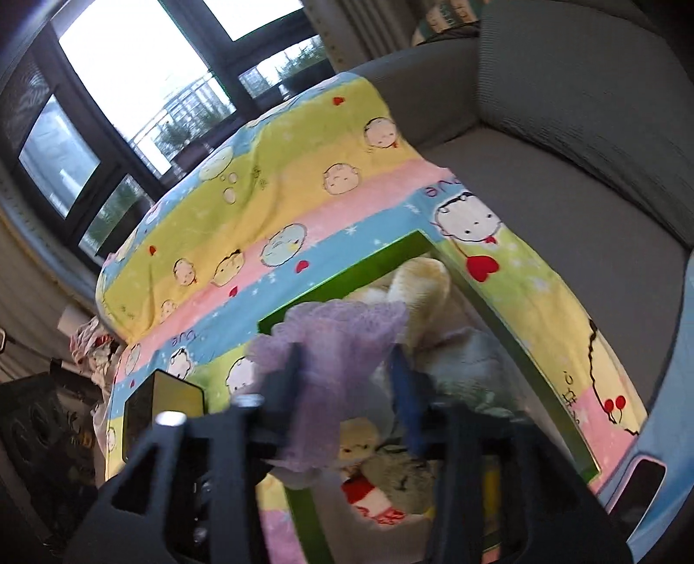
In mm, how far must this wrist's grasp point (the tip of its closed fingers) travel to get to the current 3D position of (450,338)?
115

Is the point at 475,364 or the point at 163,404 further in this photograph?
the point at 163,404

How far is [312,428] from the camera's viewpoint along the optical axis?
3.99 inches

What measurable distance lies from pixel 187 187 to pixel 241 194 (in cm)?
16.5

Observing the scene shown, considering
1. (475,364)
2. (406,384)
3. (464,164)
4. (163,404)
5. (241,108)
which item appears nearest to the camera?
(406,384)

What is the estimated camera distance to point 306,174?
0.504 m

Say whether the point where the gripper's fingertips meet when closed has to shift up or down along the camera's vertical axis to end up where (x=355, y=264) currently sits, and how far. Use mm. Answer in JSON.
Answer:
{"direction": "up", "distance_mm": 56}

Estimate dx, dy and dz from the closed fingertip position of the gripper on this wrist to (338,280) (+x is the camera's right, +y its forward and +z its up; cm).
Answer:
(-1.2, 14.2, 4.1)

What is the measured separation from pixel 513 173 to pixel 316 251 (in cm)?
36.6

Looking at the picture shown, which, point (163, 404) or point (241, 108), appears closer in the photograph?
point (163, 404)

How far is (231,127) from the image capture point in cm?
101.0

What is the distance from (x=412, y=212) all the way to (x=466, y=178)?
0.132 metres

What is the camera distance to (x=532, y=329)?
216 mm

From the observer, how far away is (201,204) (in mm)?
521

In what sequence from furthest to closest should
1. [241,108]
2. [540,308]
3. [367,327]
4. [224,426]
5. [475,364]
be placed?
[241,108], [540,308], [475,364], [367,327], [224,426]

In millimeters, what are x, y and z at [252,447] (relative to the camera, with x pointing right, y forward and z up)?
(-28, 64, -47)

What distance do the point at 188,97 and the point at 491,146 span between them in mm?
1244

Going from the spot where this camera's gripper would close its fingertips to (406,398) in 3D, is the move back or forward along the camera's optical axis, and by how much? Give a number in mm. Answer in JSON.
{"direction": "back", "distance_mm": 49}

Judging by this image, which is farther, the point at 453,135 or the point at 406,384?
the point at 453,135

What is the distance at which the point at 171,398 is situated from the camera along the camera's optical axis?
0.282 meters

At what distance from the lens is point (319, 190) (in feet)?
1.703

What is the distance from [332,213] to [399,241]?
236 mm

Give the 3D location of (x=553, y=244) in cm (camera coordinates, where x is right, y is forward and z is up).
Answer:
(25.9, 26.2, 4.9)

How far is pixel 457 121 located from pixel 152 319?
3.117 ft

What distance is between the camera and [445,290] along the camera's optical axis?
0.775 ft

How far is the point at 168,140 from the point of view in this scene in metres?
0.924

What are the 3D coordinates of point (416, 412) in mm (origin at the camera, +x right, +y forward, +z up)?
(21, 72, -39)
